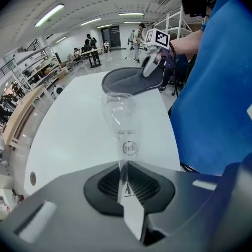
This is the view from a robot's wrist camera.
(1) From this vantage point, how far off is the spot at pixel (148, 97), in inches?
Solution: 12.0
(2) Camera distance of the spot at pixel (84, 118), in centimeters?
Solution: 26.5
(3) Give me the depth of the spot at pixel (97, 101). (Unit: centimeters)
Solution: 30.9
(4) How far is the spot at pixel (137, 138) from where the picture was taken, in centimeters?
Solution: 21.4
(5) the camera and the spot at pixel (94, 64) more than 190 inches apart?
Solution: no
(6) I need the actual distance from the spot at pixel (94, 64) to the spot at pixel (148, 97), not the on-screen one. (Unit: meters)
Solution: 3.722
